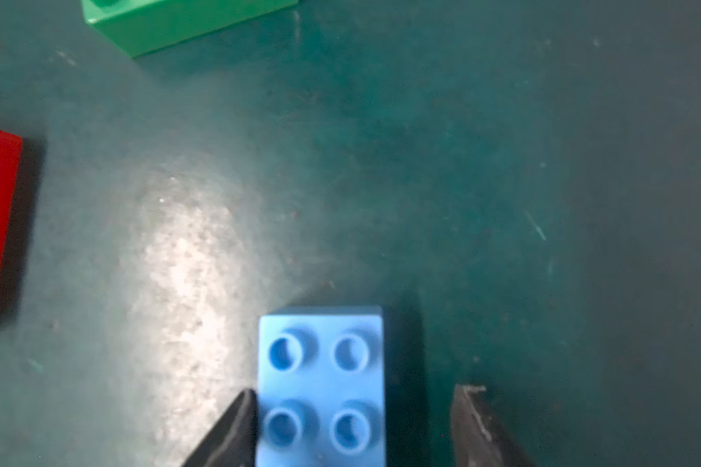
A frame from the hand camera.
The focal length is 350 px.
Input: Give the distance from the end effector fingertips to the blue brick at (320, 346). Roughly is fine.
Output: 2 centimeters
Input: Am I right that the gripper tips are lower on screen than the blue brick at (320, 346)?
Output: yes
